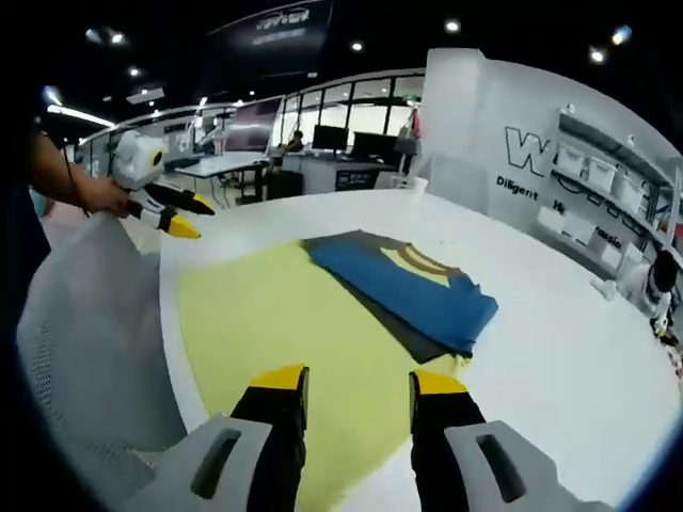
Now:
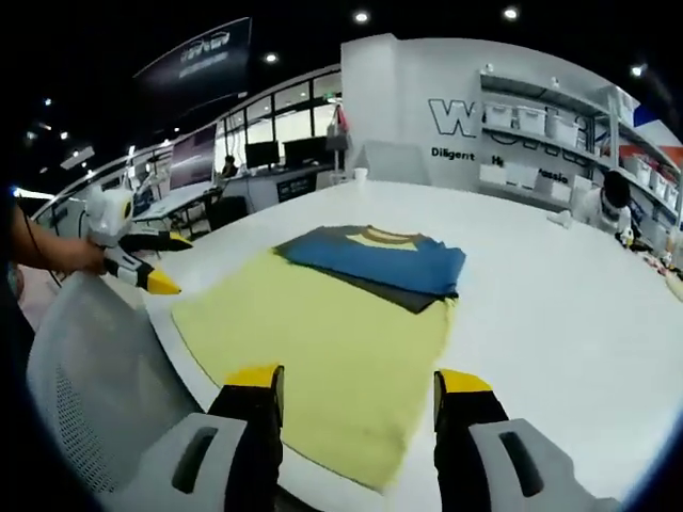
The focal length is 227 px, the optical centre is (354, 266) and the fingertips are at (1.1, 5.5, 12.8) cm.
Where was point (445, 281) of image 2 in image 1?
[464, 334]
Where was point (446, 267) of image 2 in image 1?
[472, 317]
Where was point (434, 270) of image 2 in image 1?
[458, 317]
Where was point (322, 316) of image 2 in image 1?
[319, 332]
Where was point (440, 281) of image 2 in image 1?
[459, 332]
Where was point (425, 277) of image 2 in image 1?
[444, 323]
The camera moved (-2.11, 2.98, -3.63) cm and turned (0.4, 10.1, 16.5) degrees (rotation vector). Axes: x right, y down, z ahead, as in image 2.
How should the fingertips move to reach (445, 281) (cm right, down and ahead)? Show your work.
Same point in image 1: (464, 334)
Lens distortion: too large to triangulate
Depth ≈ 31.1 cm
Right of the camera ≈ 13.3 cm
Down from the camera ≈ 2.1 cm
From the fingertips = (right, down, depth) - fingertips = (13.3, 2.1, 31.1) - (1.1, 5.5, 12.8) = (12.2, -3.4, 18.3) cm
Between the fingers? no
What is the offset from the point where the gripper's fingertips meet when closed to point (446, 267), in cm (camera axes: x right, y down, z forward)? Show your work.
Same point in image 1: (472, 317)
Lens distortion: too large to triangulate
Depth ≈ 34.2 cm
Right of the camera ≈ 14.8 cm
Down from the camera ≈ 0.1 cm
From the fingertips = (right, down, depth) - fingertips = (14.8, 0.1, 34.2) - (1.1, 5.5, 12.8) = (13.7, -5.4, 21.4) cm
Between the fingers? no
